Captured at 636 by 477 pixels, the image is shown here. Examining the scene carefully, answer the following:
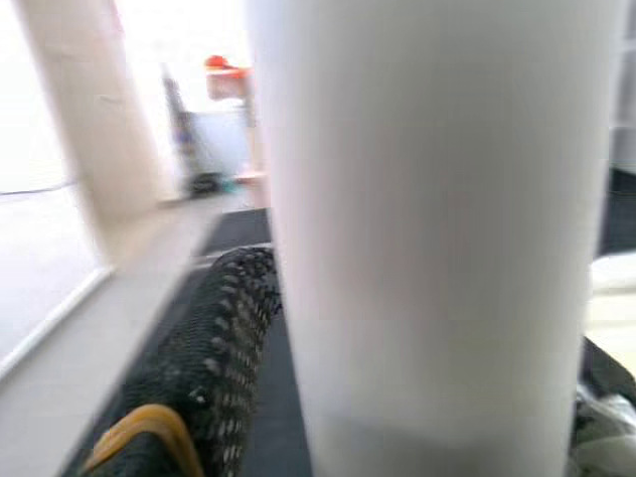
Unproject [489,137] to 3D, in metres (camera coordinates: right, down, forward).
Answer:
(0.019, -0.011, 0.046)

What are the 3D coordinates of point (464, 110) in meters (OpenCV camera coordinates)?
(0.016, -0.014, 0.045)

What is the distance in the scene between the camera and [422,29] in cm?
4.1

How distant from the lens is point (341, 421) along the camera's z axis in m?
0.06

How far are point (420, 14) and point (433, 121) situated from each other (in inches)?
0.44

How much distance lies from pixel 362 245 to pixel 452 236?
0.01m

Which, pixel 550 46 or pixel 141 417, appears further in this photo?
pixel 141 417

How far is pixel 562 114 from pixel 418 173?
1.6 centimetres

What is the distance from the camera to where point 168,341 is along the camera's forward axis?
0.208 feet

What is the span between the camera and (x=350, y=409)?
6.0 cm

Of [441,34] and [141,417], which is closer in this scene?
[441,34]

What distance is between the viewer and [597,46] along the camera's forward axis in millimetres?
40

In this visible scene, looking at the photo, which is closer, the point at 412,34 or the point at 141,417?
the point at 412,34

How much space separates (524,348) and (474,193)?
2.4 centimetres

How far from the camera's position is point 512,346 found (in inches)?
2.18

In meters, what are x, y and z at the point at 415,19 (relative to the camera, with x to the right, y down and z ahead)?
(0.010, -0.023, 0.042)

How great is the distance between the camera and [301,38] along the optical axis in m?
0.04

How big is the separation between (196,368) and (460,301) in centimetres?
4.0

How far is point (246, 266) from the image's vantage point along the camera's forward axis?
0.08 meters

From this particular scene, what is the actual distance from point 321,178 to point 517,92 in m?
0.02

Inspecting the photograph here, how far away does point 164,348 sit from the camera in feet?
0.21
